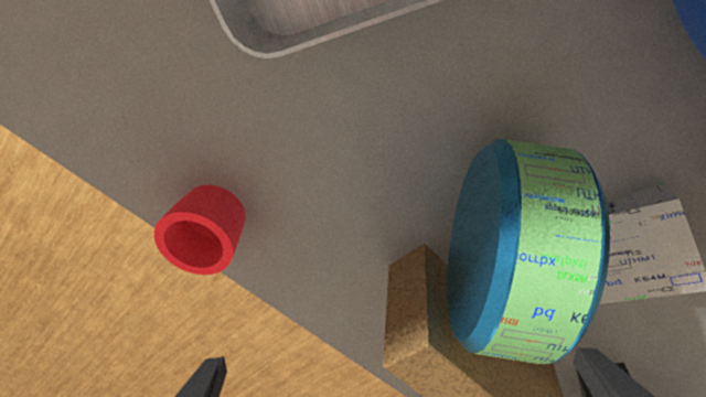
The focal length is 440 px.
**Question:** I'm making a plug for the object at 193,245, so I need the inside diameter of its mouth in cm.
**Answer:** 3

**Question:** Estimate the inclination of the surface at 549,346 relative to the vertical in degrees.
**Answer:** 81

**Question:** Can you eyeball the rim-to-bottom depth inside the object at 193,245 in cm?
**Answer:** 2

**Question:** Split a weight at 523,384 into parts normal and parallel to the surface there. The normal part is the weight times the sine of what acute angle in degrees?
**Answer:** 0

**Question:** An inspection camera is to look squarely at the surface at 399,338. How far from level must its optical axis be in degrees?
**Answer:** 0

